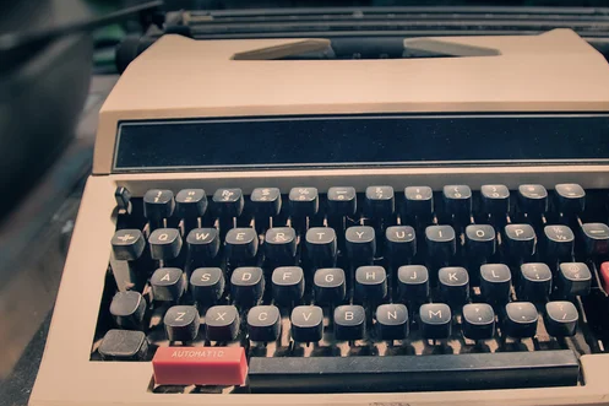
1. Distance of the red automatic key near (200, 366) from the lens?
The depth is 0.386 meters.
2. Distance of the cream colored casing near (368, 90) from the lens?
The depth is 0.454 meters.
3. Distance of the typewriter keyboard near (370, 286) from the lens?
The depth is 0.403 meters.
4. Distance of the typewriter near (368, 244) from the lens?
The depth is 0.415 meters.
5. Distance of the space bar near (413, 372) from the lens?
The depth is 0.388 meters.
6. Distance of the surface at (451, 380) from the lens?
The depth is 0.388 meters.
